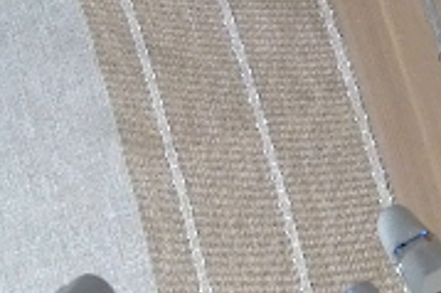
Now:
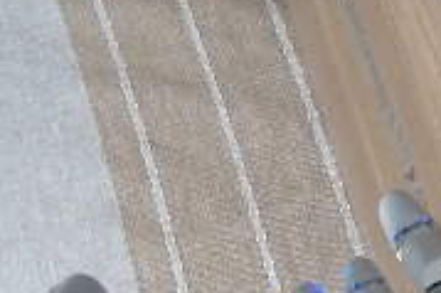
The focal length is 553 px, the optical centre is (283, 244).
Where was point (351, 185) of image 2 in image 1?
[368, 90]
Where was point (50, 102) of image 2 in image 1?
[37, 1]
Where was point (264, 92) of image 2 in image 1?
out of view
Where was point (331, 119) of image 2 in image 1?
[347, 15]
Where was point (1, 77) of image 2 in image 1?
out of view
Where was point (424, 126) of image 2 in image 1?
out of view
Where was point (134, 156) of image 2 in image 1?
[130, 61]
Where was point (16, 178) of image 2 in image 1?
[2, 85]
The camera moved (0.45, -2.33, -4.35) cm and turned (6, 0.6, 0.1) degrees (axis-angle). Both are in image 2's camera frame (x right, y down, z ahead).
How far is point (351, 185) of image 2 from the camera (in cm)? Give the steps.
In image 1: (368, 90)
Lens distortion: small, but non-square pixels can throw off triangulation
Depth ≈ 60.6 cm
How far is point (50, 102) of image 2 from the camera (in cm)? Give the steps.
In image 1: (37, 1)
Lens distortion: small, but non-square pixels can throw off triangulation
Depth ≈ 69.4 cm
